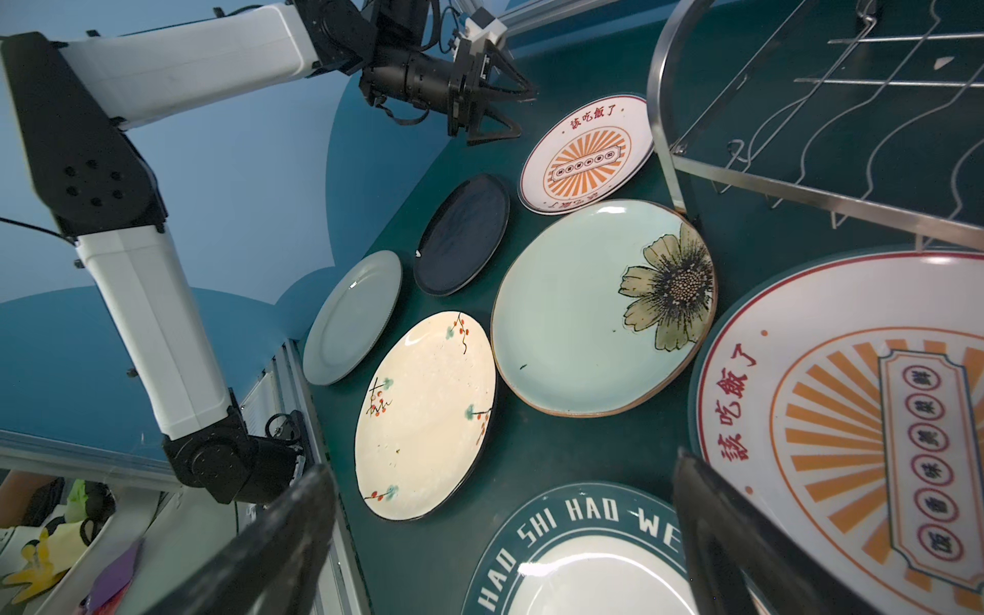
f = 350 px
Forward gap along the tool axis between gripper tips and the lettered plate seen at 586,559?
Approx. 6.0 centimeters.

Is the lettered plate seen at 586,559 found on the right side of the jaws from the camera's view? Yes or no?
yes

